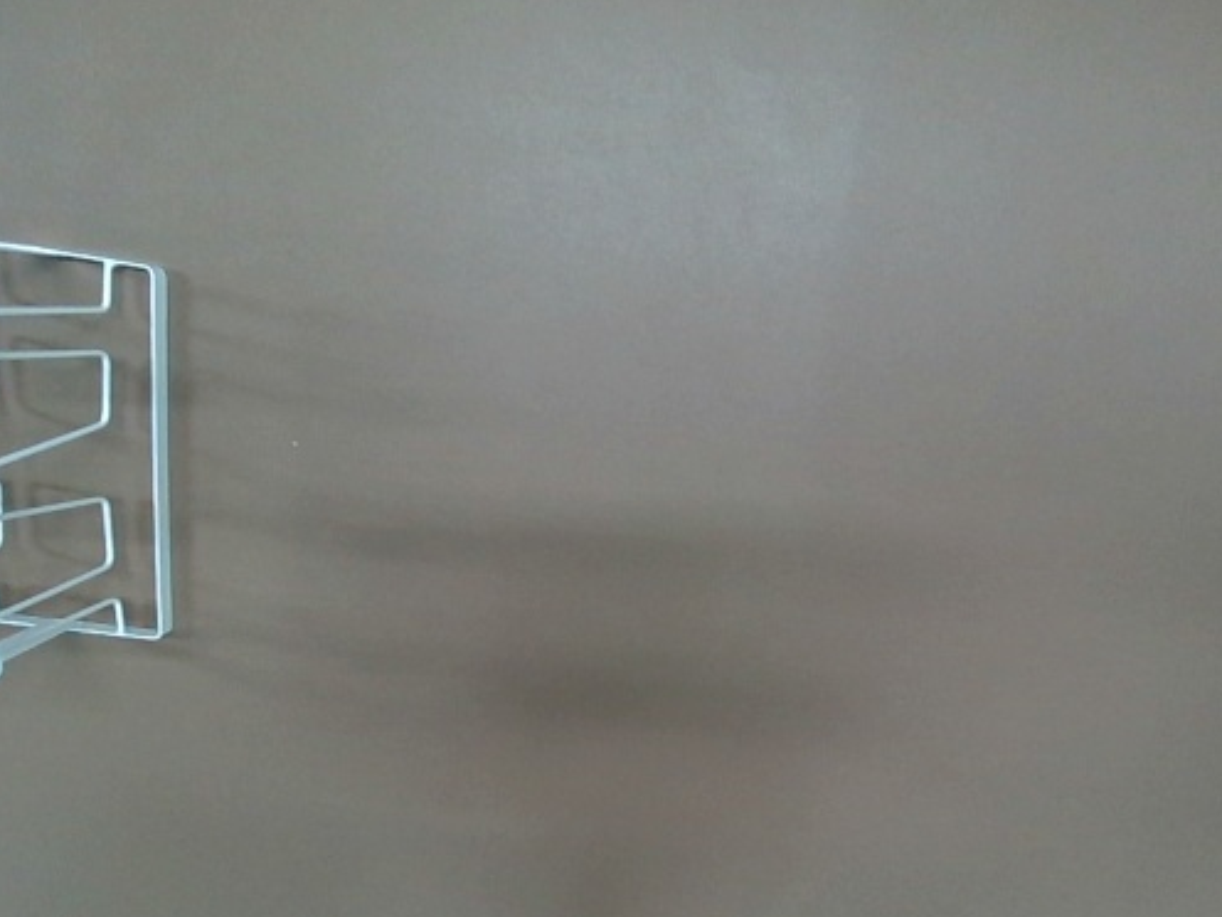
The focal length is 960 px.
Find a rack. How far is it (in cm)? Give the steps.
Position in the image: (6, 321)
Edge pixels: (33, 247), (33, 647)
Span in pixels = 647 − 247 = 400 px
Real span ≈ 23.4 cm
Distance = focal length × real span / span in pixels = 960 × 23.4 / 400 = 56.2 cm
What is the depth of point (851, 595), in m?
0.603
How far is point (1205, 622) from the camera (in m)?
0.609
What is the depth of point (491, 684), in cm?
62.0
